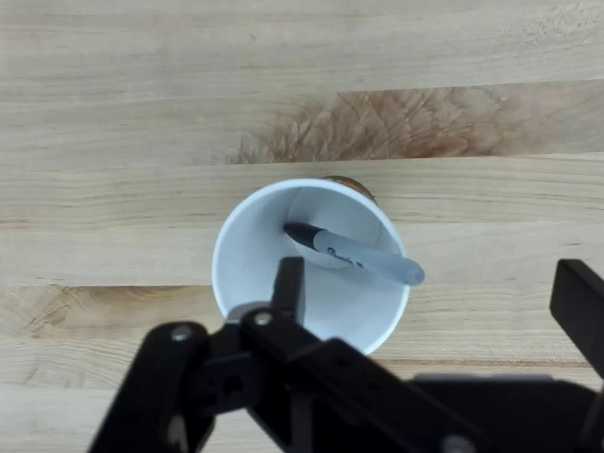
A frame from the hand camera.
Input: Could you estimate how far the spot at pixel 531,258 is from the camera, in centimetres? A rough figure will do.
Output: 29 centimetres
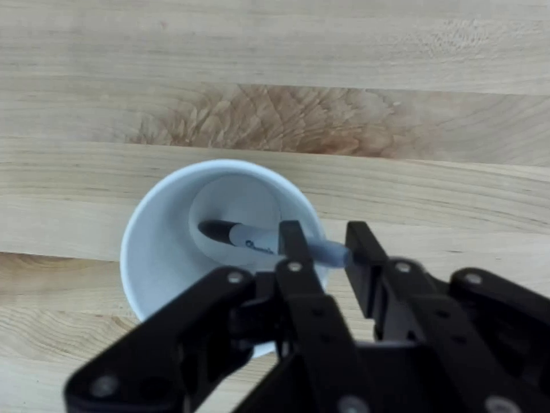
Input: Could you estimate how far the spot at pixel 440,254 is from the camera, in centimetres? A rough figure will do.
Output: 29 centimetres
